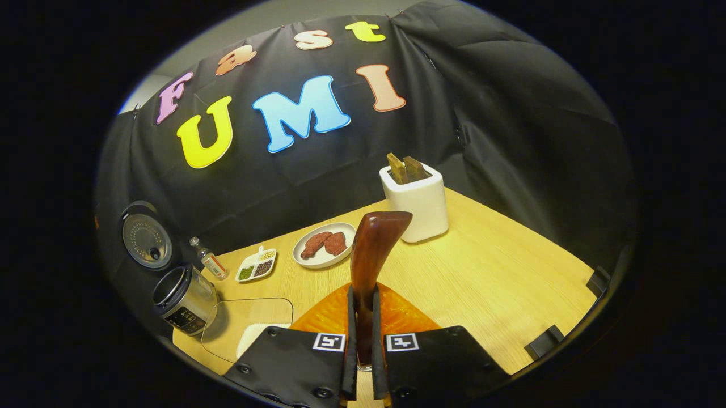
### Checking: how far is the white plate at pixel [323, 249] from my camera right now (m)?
0.512

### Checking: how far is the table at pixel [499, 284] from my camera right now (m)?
0.224

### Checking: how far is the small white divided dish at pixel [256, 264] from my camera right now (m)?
0.504

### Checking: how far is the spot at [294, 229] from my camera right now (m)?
0.793

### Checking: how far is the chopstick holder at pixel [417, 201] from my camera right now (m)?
0.363

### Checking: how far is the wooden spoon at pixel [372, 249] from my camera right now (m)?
0.104

